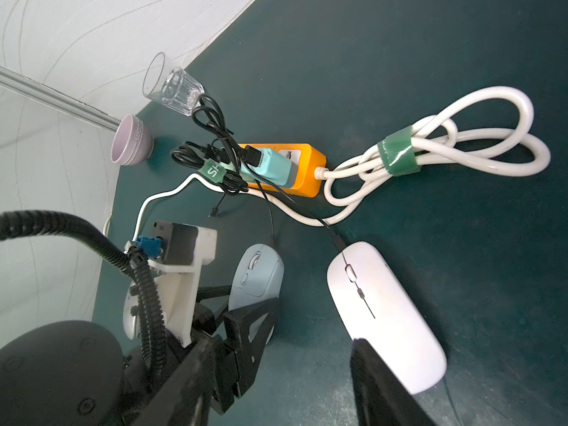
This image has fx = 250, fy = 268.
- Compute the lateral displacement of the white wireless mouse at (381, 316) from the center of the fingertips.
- 0.081 m to the right
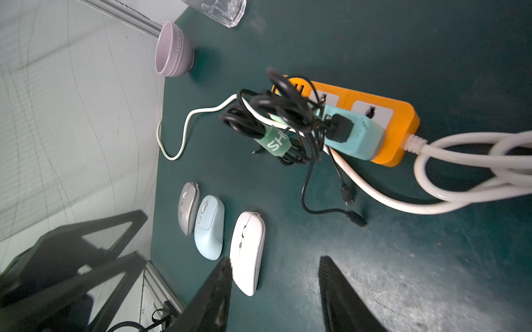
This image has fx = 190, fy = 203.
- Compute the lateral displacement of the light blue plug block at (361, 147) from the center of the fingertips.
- 0.059 m to the right
